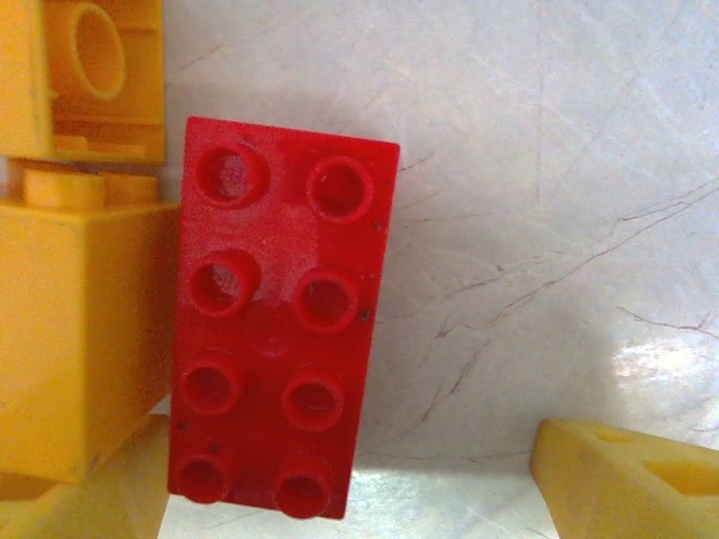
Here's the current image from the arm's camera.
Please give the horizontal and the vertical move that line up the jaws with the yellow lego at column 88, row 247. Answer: left: 0.035 m, up: 0.050 m
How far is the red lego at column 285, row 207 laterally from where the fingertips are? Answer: left: 0.011 m
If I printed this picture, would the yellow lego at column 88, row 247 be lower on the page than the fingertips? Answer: no
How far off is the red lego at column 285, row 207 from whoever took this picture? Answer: 0.066 m
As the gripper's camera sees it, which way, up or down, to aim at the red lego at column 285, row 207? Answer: up
